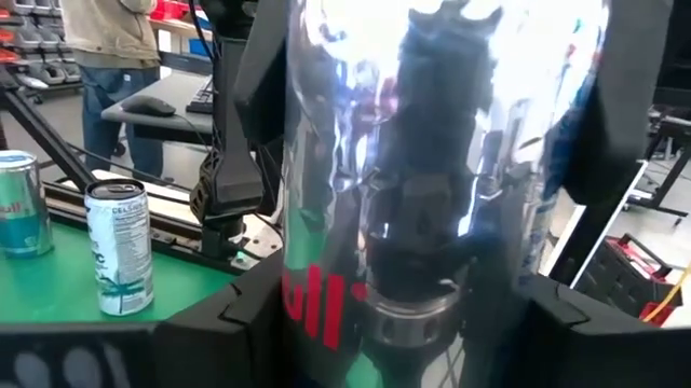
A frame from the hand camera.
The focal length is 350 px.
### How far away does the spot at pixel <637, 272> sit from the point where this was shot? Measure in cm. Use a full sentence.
The spot at pixel <637, 272> has a depth from the camera of 174.8 centimeters.

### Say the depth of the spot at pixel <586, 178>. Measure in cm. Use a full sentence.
In this image, the depth of the spot at pixel <586, 178> is roughly 5.9 centimeters.

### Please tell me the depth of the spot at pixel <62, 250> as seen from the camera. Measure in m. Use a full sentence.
The depth of the spot at pixel <62, 250> is 0.487 meters.

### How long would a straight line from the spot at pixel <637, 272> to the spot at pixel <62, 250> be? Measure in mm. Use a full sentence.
The distance of the spot at pixel <637, 272> from the spot at pixel <62, 250> is about 2278 millimeters.

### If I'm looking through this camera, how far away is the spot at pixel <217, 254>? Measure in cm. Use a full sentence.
The spot at pixel <217, 254> lies at roughly 50.8 centimeters from the camera.

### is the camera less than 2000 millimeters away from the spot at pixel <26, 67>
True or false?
false

